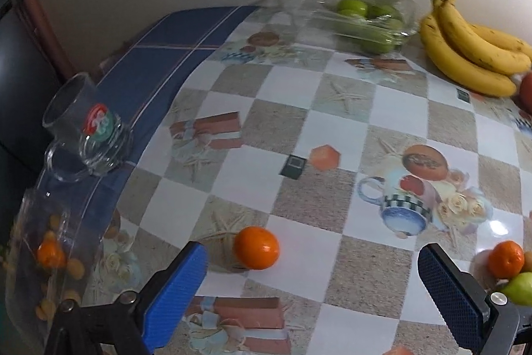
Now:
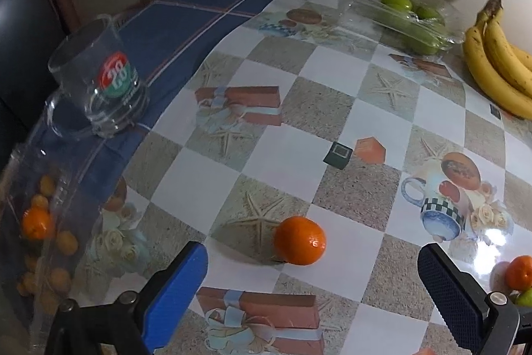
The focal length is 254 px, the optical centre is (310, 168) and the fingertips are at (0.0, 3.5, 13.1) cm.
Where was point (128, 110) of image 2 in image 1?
[116, 150]
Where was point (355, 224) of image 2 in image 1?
[312, 229]
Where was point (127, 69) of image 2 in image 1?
[108, 116]
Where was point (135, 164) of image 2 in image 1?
[125, 197]
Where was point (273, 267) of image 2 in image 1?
[241, 274]
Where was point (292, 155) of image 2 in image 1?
[251, 173]
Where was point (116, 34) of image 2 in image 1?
[95, 87]
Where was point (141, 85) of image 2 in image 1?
[124, 128]
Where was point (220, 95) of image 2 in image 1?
[189, 127]
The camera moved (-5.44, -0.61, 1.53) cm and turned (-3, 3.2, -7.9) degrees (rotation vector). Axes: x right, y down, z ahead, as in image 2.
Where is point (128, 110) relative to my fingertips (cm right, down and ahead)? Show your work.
Match in image 1: (116, 150)
Lens distortion: too large to triangulate
Estimated depth ≈ 21.5 cm
Right of the camera ≈ -19.5 cm
Down from the camera ≈ -6.3 cm
From the fingertips = (right, down, depth) - fingertips = (-19.5, -6.3, 21.5) - (0.0, 3.5, 13.1) = (-19.5, -9.8, 8.4) cm
Is that point where the fingertips would close? no
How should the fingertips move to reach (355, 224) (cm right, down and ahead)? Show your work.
Match in image 1: (312, 229)
Lens distortion: small
Corrected for the turn = (312, 229) rotated by (3, -3.2, 7.9) degrees = (290, 214)
Disparity in x = 290 - 355 = -65 px
Pixels from centre = 290 - 310 = -20 px
Depth = (focal length × move right - pixels from centre × move ahead) / disparity = (254 × (-5.44) - (-20) × 1.53) / (-65) = (-1381.76 - (-30.6)) / (-65) = -1351.16 / (-65) = 20.8 cm
Right of the camera ≈ 3.8 cm
Down from the camera ≈ 4.7 cm
From the fingertips = (right, down, depth) - fingertips = (3.8, 4.7, 20.8) - (0.0, 3.5, 13.1) = (3.8, 1.2, 7.7) cm
Is that point where the fingertips would close? no
